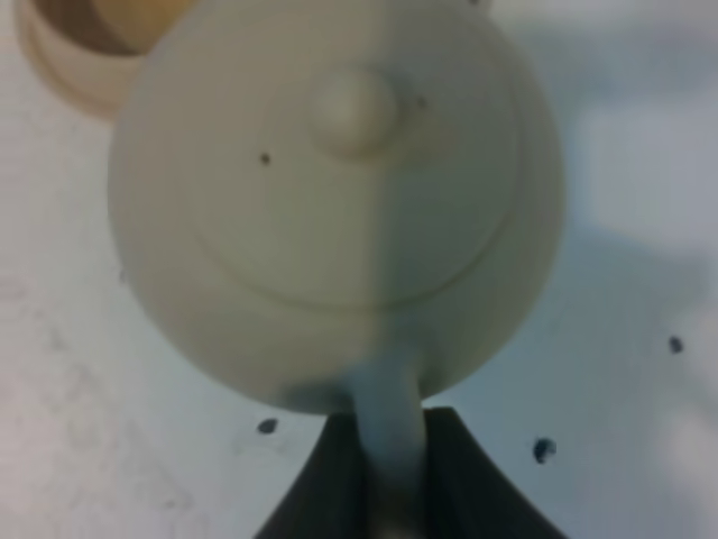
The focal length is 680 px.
**Question:** Compute the depth of the spot at (108, 318) in camera coordinates.
1) 9.4 in
2) 5.7 in
3) 15.5 in
**Answer:** 1

**Question:** Give me the depth of the spot at (91, 334).
1) 9.3 in
2) 5.2 in
**Answer:** 1

**Question:** How far into the scene is the spot at (79, 166), counting from the camera?
1) 6.5 in
2) 9.3 in
3) 4.6 in
4) 3.2 in
**Answer:** 2

**Question:** Distance of the spot at (497, 442) from the lens?
1) 21.9 in
2) 10.7 in
**Answer:** 2

**Question:** Could you estimate how far the spot at (643, 44) is from the camera?
1) 2.4 in
2) 5.2 in
3) 11.4 in
**Answer:** 3

**Question:** What depth would a depth sensor at the camera report for the spot at (594, 129)?
1) 11.2 in
2) 39.7 in
3) 21.0 in
4) 5.9 in
**Answer:** 1

